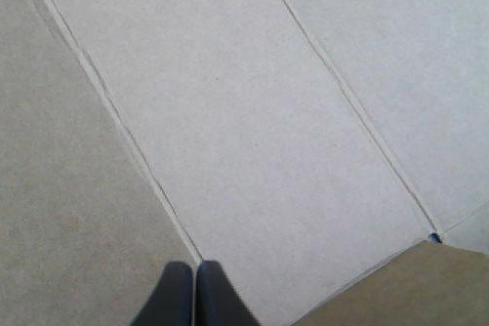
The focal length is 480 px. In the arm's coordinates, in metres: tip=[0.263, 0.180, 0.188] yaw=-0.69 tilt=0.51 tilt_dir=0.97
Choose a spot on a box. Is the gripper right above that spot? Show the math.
Box: at (244, 103)
Going straight down, the gripper lands at: (197, 270)
Offset right in the picture ≈ 0.021 m
Offset up in the picture ≈ 0.078 m
Picture right, in the arm's axes = (cos(yaw), sin(yaw)) = (cos(-0.69), sin(-0.69)) = (0.771, -0.637)
Picture up, in the arm's axes = (-sin(yaw), cos(yaw)) = (0.637, 0.771)
Move = offset right * picture right + offset up * picture up = 0.021 * (0.771, -0.637) + 0.078 * (0.637, 0.771) = (0.066, 0.047) m
Goal = tip + move = (0.263, 0.180) + (0.066, 0.047) = (0.329, 0.227) m
Length of the move = sqrt(0.066^2 + 0.047^2) = 0.081 m
Lined up (within 0.02 m)? 0.081 >= 0.02, so no
